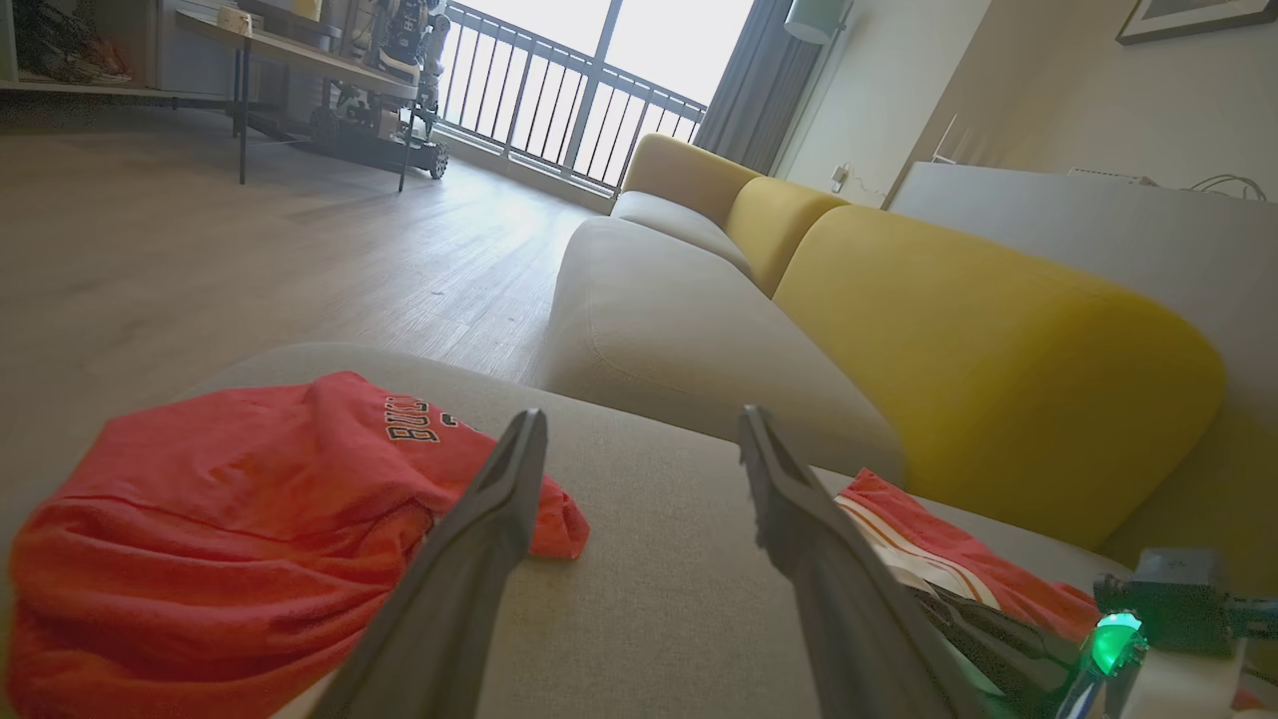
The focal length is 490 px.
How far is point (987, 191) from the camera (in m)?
1.260
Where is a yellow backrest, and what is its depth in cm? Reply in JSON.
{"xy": [1040, 380], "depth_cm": 64.6}
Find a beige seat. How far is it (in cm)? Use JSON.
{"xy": [676, 348], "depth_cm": 71.6}
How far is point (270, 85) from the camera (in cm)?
220.6
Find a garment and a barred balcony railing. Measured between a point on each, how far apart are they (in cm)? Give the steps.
Garment: at (215, 550), depth ≈ 18.8 cm
Barred balcony railing: at (561, 111), depth ≈ 313.6 cm
Gap across the image ≈ 161.2 cm
Depth gap = 313.6 − 18.8 = 294.8 cm
Distance = √(gap across the image² + depth gap²) = √(161.2² + 294.8²) = 336.0 cm
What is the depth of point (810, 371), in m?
0.853
